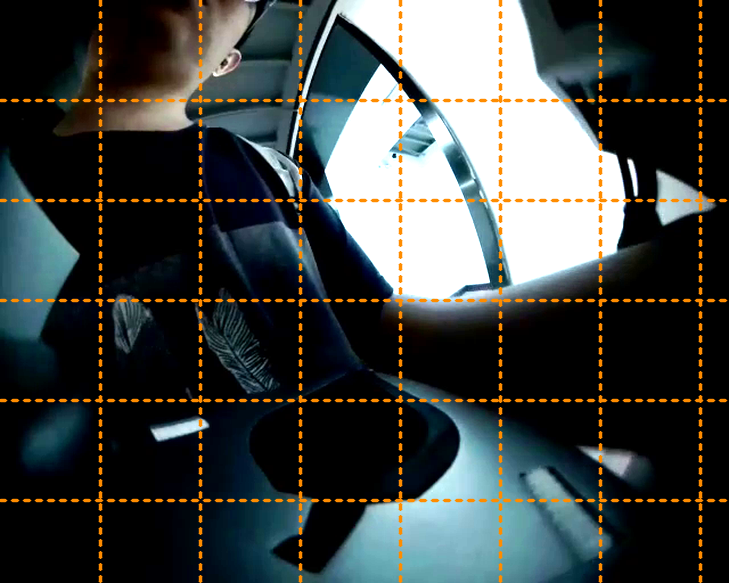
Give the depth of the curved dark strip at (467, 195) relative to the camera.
0.41 m
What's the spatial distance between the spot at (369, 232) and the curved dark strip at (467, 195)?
2.20 m
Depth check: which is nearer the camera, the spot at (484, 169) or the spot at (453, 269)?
the spot at (484, 169)
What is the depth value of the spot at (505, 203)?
0.35 m
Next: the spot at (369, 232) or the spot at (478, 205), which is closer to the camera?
the spot at (478, 205)
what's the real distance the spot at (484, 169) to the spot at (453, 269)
3.34 m
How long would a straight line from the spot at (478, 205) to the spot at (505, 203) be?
0.07 m
